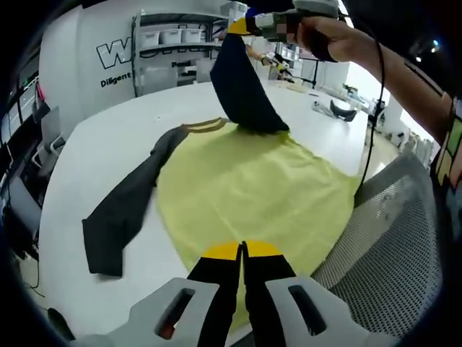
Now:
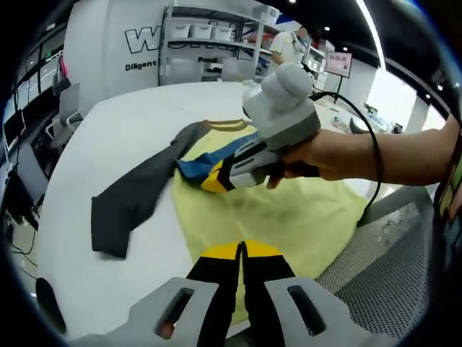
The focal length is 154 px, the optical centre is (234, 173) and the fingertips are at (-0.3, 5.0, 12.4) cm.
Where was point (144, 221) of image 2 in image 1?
[135, 236]
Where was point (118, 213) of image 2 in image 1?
[109, 232]
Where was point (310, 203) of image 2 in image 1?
[299, 190]
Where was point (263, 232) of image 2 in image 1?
[254, 228]
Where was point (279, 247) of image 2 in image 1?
[272, 241]
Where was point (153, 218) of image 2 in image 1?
[142, 231]
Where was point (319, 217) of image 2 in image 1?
[310, 203]
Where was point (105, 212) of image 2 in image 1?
[96, 232]
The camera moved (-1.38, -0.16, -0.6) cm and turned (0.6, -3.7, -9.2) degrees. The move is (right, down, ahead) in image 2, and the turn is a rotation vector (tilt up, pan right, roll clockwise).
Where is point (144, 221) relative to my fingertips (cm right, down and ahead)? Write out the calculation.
In image 1: (135, 236)
Lens distortion: too large to triangulate
Depth by eye ≈ 18.5 cm
Right of the camera ≈ -12.9 cm
Down from the camera ≈ 6.9 cm
From the fingertips = (right, down, depth) − fingertips = (-12.9, 6.9, 18.5) − (-0.3, 5.0, 12.4) = (-12.6, 1.9, 6.1) cm
Would closing now pinch that exact spot? no
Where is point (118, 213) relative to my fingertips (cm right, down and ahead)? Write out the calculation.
In image 1: (109, 232)
Lens distortion: too large to triangulate
Depth by eye ≈ 17.4 cm
Right of the camera ≈ -17.2 cm
Down from the camera ≈ 6.0 cm
From the fingertips = (right, down, depth) − fingertips = (-17.2, 6.0, 17.4) − (-0.3, 5.0, 12.4) = (-16.9, 1.0, 5.0) cm
Would closing now pinch that exact spot? no
